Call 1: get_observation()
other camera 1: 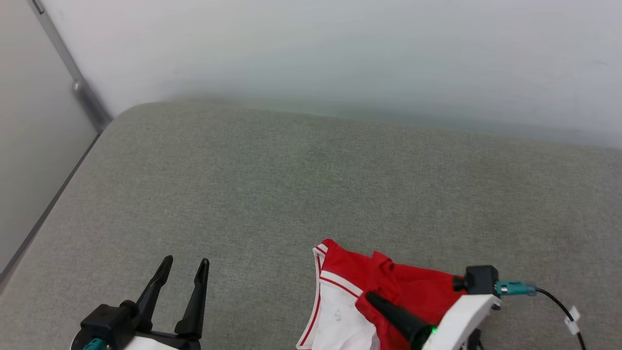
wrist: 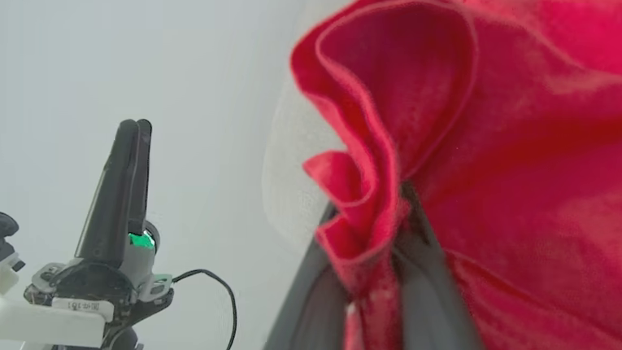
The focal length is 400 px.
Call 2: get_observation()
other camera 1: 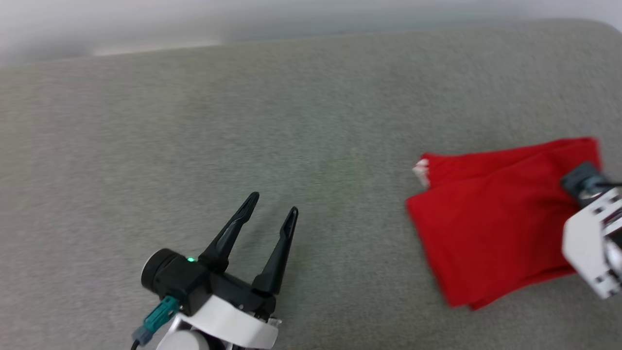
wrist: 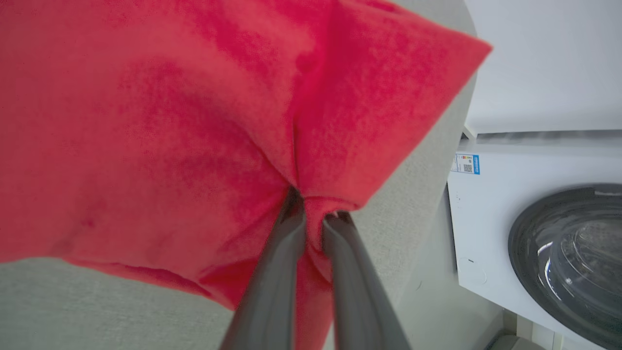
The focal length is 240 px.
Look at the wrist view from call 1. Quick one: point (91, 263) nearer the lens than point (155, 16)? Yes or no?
yes
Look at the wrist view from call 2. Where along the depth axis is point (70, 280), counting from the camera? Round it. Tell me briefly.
12 cm or so.
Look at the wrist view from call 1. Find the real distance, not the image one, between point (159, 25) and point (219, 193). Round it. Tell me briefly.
~32 cm
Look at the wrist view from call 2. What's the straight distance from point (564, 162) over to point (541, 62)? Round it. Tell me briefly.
About 31 cm.
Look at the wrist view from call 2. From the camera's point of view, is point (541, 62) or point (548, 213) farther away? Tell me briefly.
Point (548, 213) is the farther one.
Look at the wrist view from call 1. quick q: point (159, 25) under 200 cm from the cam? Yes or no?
yes
